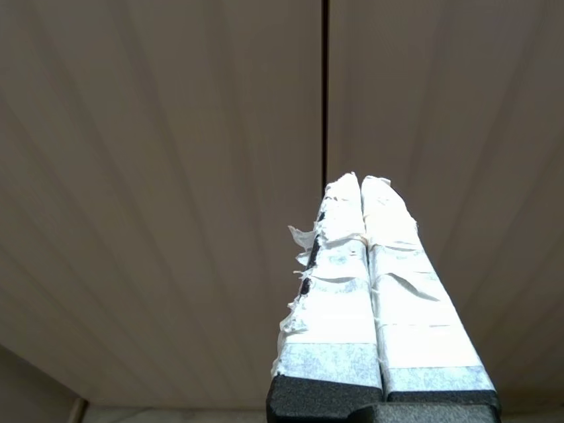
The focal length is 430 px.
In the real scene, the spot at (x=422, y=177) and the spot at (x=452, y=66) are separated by 0.089 m, point to point.
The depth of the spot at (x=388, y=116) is 0.260 m.
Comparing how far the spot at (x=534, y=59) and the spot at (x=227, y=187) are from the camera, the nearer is the spot at (x=534, y=59).
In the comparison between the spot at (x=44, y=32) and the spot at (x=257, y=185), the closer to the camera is the spot at (x=44, y=32).
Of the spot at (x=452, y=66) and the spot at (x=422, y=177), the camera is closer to the spot at (x=452, y=66).
